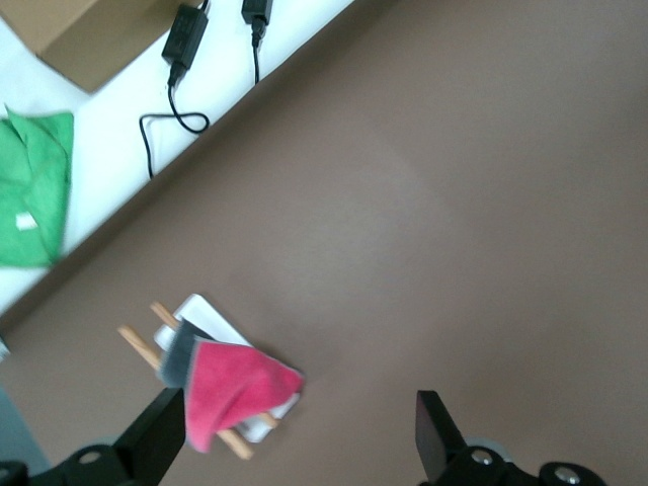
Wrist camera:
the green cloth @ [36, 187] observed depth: 0.697 metres
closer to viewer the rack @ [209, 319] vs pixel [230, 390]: pixel [230, 390]
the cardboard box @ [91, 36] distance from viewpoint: 0.632 metres
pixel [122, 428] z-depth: 0.638 metres
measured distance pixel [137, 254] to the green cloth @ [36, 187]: 0.229 metres
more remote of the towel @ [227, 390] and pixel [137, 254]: pixel [137, 254]
